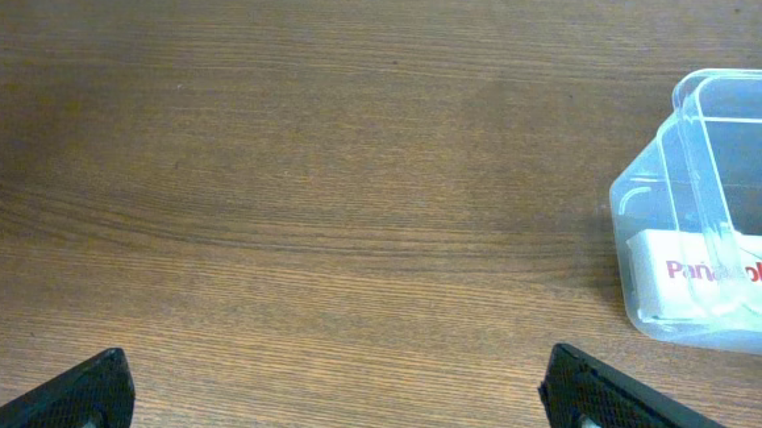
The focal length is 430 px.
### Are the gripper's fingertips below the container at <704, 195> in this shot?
Yes.

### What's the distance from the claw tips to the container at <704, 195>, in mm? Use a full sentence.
The container at <704, 195> is located 211 mm from the end effector's fingertips.

